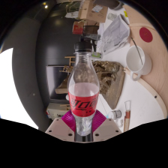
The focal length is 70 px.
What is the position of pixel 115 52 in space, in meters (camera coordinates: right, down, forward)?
(0.214, -0.210, 0.374)

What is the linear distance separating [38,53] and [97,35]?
233.5 centimetres

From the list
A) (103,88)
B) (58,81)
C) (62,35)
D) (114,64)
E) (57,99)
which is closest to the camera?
(114,64)

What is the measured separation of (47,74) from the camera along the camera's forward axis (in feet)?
7.099

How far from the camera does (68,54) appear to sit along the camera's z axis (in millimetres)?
2051

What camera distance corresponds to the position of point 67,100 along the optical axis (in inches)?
112.64

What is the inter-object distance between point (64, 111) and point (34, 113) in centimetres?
132.0

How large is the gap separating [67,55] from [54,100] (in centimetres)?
208.0

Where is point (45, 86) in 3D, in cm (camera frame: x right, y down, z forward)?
(-161.7, 12.6, 243.2)

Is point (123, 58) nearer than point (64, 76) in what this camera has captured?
Yes

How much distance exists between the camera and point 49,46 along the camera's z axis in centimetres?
181.3

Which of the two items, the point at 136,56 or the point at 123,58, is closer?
the point at 136,56

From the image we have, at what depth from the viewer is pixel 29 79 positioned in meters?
1.700

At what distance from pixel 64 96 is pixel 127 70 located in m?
2.664

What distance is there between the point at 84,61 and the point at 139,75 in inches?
8.77

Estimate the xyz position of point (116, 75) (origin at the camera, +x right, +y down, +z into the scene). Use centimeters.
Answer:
(17.6, -4.5, 32.6)

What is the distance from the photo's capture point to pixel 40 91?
248.5 centimetres

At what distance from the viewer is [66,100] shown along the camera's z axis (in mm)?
2851

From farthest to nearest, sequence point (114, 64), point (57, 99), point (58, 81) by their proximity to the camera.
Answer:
point (57, 99)
point (58, 81)
point (114, 64)

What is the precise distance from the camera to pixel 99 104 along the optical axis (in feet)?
2.092

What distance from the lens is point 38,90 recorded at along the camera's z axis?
240.0 centimetres

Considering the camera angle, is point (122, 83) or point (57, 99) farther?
point (57, 99)

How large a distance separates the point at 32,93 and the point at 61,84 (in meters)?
2.300
